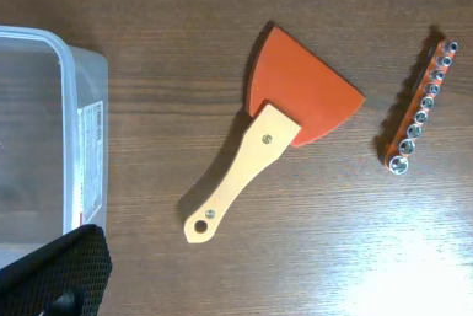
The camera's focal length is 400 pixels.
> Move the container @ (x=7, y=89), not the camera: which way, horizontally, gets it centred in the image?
right
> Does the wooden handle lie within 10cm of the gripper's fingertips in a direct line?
no
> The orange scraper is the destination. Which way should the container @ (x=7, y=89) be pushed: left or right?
right
